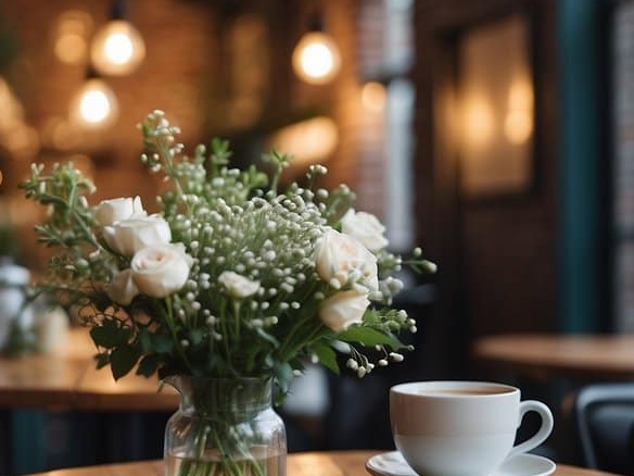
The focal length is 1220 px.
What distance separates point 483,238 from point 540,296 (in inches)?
22.6

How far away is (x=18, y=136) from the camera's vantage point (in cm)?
834

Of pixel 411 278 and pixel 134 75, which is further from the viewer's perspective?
pixel 134 75

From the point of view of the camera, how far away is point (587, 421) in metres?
1.90

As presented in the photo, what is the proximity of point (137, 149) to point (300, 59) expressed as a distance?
3.73m

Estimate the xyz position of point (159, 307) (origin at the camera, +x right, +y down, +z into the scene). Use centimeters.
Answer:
(-16, 7, 123)

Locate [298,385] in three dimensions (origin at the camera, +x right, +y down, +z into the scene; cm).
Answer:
(-6, 43, 353)

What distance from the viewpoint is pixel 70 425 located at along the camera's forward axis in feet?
12.6

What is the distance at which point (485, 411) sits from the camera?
1.26 meters

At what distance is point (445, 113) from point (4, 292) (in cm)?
299

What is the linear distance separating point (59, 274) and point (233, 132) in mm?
5600

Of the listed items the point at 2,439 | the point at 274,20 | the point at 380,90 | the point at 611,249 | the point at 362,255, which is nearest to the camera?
the point at 362,255

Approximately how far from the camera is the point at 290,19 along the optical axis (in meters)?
7.32

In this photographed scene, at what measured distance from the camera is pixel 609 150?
13.6 feet

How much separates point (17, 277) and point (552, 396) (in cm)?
183

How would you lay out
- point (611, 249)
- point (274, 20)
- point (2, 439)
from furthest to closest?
1. point (274, 20)
2. point (611, 249)
3. point (2, 439)

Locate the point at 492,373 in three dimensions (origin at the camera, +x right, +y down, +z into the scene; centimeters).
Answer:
(66, 51, 461)

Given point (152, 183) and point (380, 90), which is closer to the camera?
point (380, 90)

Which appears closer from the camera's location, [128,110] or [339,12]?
[339,12]

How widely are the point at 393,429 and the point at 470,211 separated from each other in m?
3.79

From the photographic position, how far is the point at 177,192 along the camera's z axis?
1.32 m

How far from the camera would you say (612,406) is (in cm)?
195

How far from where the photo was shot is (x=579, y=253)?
13.7ft
